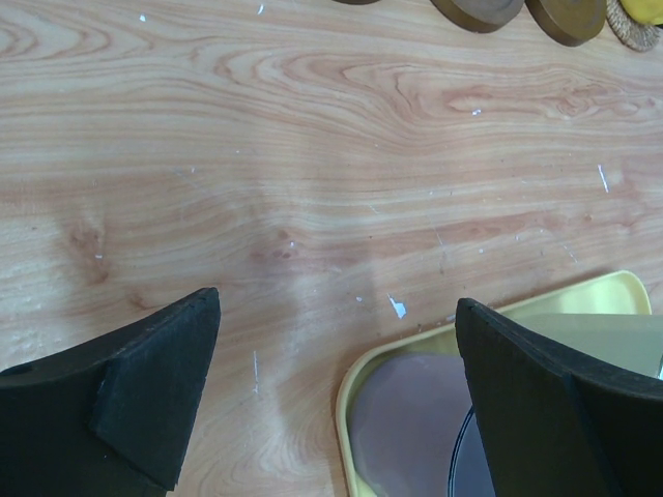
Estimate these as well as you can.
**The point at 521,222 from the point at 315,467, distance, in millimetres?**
Around 225 millimetres.

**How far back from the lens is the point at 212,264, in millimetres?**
The camera is 201 millimetres from the point at 212,264.

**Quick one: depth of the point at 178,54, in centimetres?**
20.4 centimetres from the camera.

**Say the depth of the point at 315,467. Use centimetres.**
I'd estimate 21.4 centimetres.

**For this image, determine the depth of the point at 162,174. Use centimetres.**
I'd estimate 19.5 centimetres.

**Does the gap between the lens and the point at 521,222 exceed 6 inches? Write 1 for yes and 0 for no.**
1

